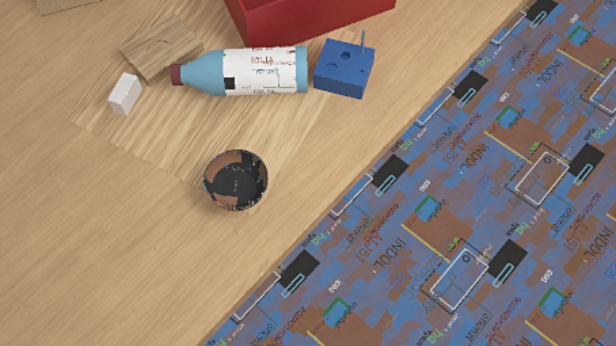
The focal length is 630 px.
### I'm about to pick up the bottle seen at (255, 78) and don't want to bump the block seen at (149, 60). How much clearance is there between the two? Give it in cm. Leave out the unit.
1.6

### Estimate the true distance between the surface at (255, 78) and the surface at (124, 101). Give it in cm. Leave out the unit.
18.1

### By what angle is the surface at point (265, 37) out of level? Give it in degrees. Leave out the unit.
90

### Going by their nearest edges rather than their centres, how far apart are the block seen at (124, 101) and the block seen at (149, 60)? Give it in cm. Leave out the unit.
0.9

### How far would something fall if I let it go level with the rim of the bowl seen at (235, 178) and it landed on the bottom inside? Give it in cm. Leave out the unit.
3.1

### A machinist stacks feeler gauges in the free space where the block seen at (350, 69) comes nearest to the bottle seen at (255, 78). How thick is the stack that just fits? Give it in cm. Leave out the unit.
0.8

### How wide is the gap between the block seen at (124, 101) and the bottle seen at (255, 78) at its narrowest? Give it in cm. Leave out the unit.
4.9

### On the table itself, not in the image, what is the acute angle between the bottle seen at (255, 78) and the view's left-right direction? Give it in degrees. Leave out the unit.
2

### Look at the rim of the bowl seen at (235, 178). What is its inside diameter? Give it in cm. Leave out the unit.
7.8

